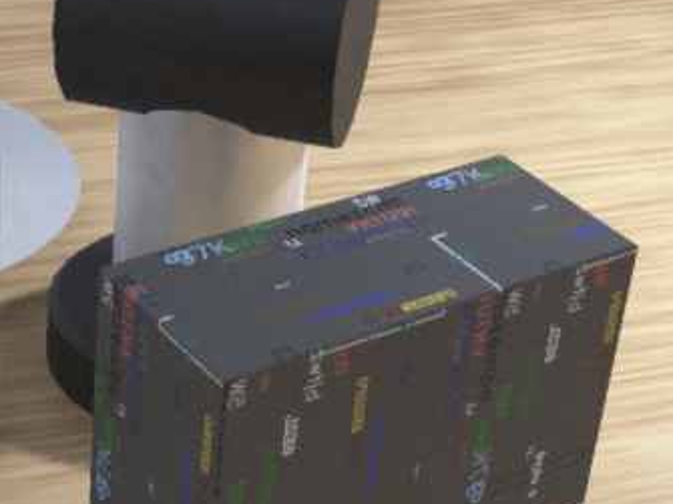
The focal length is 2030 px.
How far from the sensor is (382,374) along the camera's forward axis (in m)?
0.556

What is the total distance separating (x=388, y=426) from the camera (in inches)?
22.39

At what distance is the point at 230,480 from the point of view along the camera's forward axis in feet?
1.767

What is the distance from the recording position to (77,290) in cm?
87.2

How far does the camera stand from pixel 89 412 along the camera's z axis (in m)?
0.848
